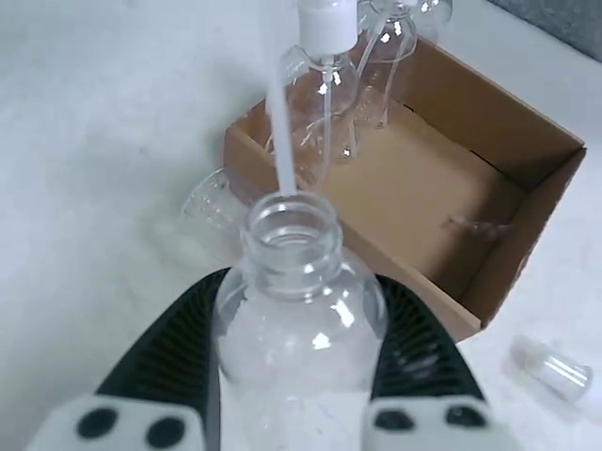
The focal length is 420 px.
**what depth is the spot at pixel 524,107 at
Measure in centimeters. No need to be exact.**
around 26 centimeters

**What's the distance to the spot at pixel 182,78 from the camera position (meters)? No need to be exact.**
around 0.30 meters

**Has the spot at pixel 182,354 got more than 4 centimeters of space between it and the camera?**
yes

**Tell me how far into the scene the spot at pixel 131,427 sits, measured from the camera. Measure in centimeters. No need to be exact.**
around 7 centimeters

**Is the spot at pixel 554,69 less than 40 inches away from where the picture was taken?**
yes

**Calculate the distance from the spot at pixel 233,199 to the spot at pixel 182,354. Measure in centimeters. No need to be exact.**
around 17 centimeters

